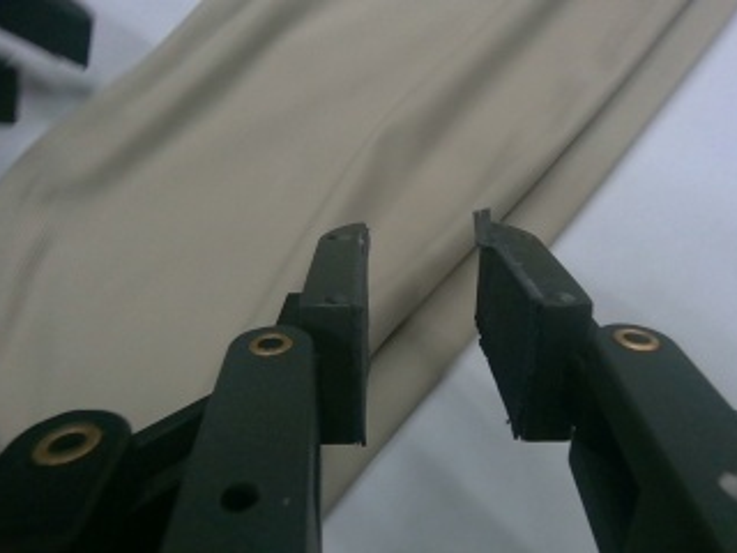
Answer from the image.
- Let me know the depth of the spot at pixel (284, 65). (in centimeters)
- Approximately 21.6 cm.
- distance from camera to the spot at pixel (300, 111) (centimeters)?
- I'd say 20.3 cm.
- Which sits in front relative to the camera, the spot at pixel (698, 252) or the spot at pixel (14, 203)?
- The nearer one is the spot at pixel (698, 252).
- Please report the distance between the lens and the spot at pixel (344, 31). (in centimeters)
- Close to 21.7 cm.
- What's the camera's distance to the spot at pixel (424, 38) (centimeters)?
- Roughly 20.5 cm.
- What's the camera depth reading for the spot at pixel (203, 35) (centimeters)?
- Close to 23.2 cm.
